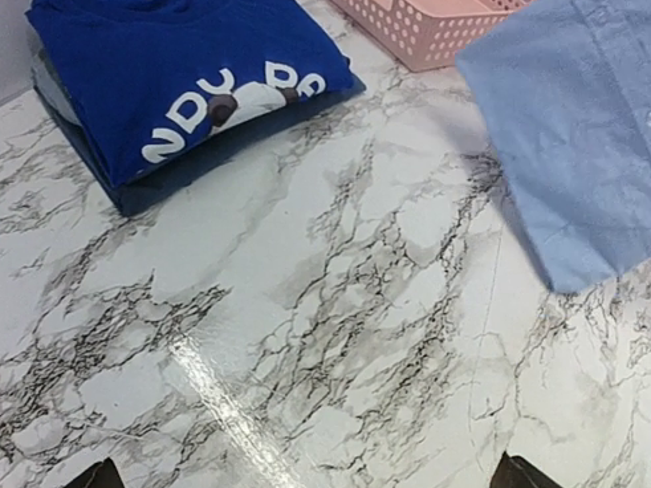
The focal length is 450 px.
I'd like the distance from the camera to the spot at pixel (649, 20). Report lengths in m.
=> Approximately 0.241m.
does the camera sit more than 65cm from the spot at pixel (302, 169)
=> no
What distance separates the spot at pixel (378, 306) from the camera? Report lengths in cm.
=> 31.6cm from the camera.
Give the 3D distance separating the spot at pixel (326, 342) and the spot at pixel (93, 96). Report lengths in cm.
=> My estimate is 24.6cm.
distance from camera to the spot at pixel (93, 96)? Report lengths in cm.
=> Close to 28.7cm.
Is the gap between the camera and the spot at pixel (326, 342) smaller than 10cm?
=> no
